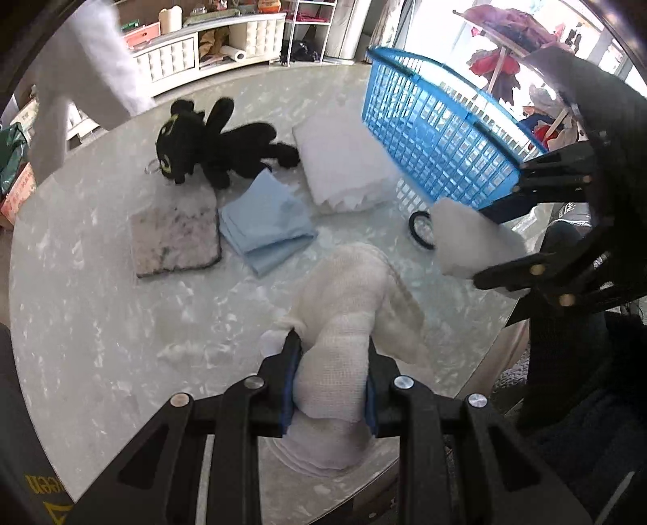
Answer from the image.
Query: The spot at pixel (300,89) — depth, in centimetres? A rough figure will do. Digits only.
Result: 35
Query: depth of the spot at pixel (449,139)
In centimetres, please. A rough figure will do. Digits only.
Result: 20
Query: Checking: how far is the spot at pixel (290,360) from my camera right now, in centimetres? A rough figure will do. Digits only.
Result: 9
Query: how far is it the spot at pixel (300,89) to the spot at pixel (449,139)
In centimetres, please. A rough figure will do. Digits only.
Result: 29
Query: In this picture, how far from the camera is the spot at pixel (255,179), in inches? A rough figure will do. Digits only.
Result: 9
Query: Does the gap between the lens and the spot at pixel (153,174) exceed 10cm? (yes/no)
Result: yes
